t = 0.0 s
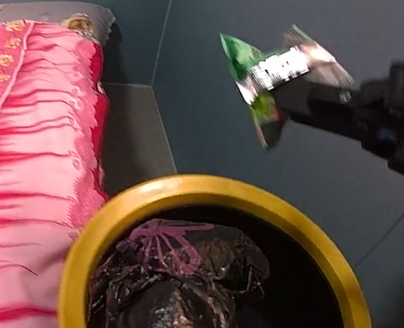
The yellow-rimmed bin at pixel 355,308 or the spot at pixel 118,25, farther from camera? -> the spot at pixel 118,25
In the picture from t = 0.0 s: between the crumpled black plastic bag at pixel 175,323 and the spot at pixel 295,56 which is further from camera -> the spot at pixel 295,56
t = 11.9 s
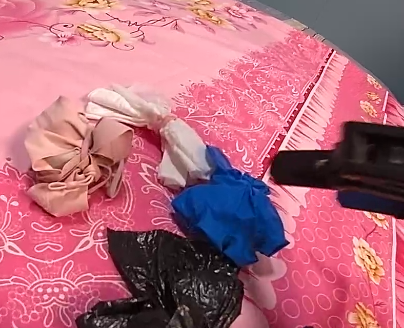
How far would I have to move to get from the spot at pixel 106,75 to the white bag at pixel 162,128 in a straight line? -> roughly 13.1 cm
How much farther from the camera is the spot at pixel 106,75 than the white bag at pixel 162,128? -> roughly 7.8 cm
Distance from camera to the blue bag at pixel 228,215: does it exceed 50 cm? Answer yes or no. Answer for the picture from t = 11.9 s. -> no
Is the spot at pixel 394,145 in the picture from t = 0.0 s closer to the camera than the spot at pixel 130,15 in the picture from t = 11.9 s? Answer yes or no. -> yes
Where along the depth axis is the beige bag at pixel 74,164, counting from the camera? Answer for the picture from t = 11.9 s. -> roughly 18.6 cm
